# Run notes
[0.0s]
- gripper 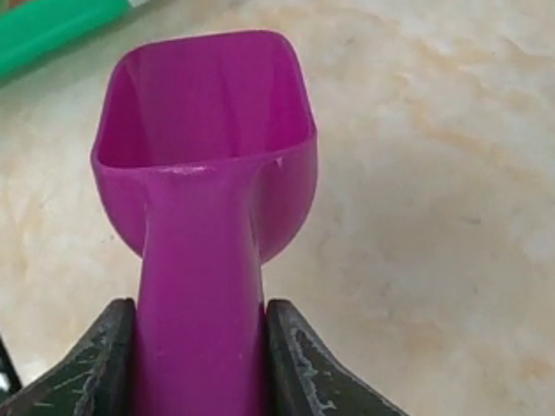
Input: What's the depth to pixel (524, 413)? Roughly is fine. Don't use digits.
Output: three hundred twenty-six millimetres
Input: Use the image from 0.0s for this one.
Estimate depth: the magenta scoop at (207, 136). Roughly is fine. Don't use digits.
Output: two hundred thirty-five millimetres
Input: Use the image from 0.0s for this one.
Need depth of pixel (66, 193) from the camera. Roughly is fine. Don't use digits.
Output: four hundred twenty-one millimetres
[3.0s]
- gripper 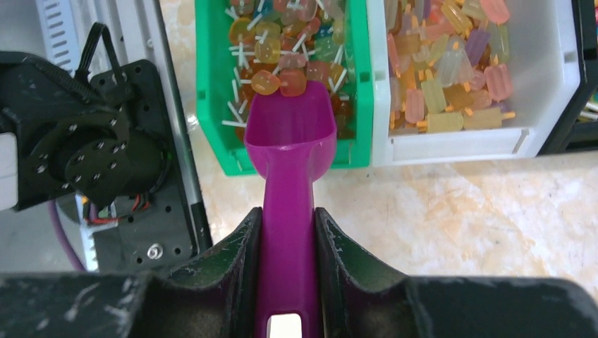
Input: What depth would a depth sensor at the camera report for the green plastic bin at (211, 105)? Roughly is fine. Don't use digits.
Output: two hundred nineteen millimetres
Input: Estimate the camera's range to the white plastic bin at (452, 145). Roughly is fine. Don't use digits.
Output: two hundred twenty-three millimetres
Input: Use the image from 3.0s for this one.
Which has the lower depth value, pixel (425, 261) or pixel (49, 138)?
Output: pixel (49, 138)
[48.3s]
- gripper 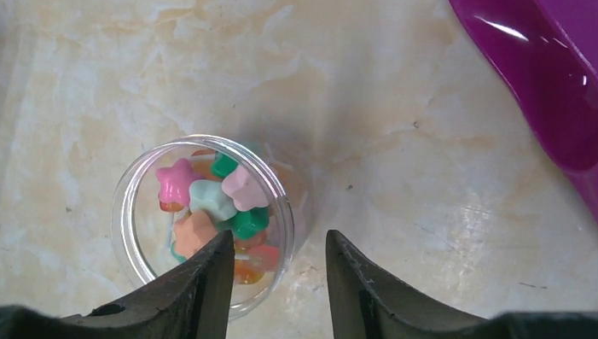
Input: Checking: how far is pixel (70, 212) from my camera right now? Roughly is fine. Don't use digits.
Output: two hundred forty-two millimetres
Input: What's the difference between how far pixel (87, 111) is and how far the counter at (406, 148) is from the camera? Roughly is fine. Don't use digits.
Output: thirty-eight millimetres
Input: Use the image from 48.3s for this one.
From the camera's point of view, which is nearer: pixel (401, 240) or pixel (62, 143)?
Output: pixel (401, 240)
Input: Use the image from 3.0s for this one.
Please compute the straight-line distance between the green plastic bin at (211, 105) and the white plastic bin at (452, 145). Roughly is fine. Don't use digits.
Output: one hundred seventy-seven millimetres
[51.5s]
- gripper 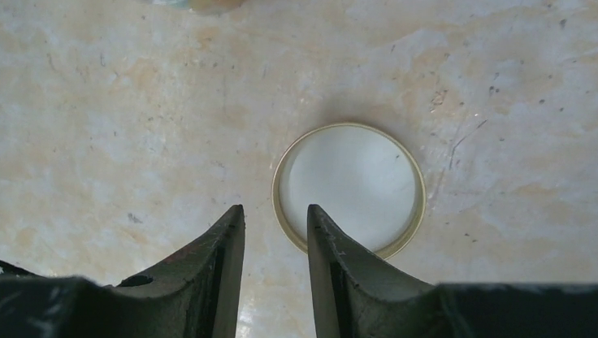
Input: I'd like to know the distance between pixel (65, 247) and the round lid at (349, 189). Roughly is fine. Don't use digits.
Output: two hundred seventeen millimetres
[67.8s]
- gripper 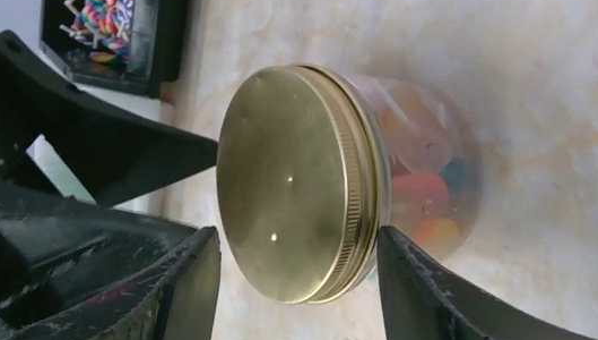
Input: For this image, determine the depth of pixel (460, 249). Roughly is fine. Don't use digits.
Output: one hundred eighty-seven millimetres
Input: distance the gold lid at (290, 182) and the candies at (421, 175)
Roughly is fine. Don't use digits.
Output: forty-four millimetres
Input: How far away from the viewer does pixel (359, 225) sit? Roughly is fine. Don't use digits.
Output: one hundred forty-four millimetres
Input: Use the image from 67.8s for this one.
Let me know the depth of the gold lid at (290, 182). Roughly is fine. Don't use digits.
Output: one hundred sixty-two millimetres
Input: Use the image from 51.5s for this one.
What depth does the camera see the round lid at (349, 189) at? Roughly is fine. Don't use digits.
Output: two hundred eight millimetres
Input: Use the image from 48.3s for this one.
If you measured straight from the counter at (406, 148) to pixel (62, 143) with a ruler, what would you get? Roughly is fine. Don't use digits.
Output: two hundred sixteen millimetres
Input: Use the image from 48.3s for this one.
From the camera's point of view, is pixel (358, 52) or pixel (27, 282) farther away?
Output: pixel (27, 282)
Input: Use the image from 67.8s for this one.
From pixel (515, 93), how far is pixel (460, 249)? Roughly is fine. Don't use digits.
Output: sixty-two millimetres
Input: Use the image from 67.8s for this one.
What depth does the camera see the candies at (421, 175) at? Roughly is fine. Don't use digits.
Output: one hundred sixty-five millimetres
